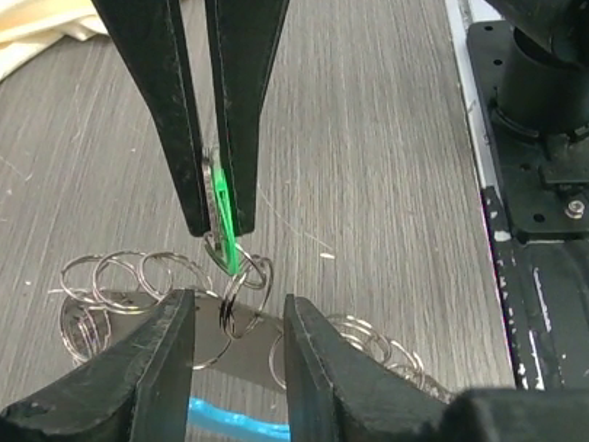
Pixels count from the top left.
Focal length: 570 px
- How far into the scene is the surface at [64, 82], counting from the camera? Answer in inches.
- ~18.7 in.
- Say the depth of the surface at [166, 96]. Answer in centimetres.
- ~11.9 cm.
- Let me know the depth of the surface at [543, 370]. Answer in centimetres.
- ~30.3 cm.
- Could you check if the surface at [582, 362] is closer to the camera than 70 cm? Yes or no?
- Yes.
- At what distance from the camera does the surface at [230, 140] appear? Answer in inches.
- ~5.1 in.
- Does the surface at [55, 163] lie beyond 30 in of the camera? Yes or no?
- No.
